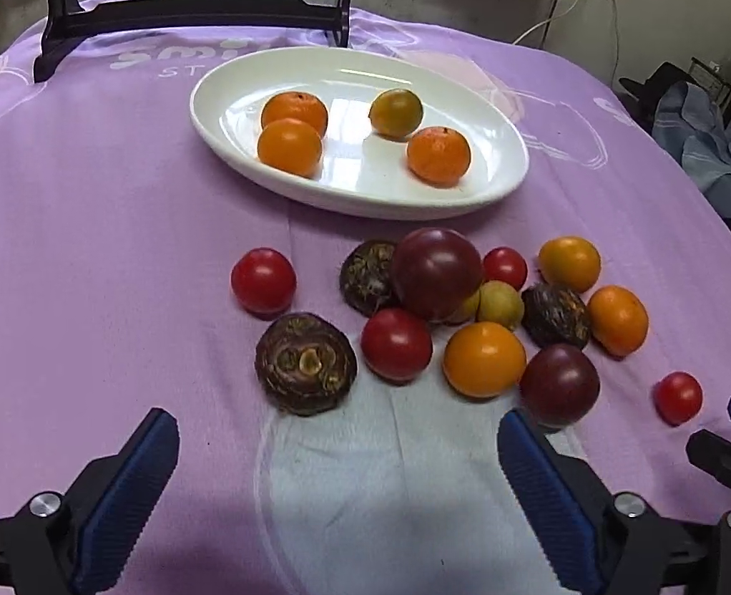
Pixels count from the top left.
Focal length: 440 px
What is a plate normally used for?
Holding or serving food
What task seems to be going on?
The robot seems to be sorting small orange fruits onto the plate.
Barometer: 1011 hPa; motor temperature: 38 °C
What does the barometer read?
The barometer reads 1011 hPa.
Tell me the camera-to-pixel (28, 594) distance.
1.6 inches
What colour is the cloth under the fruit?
Mostly light purple
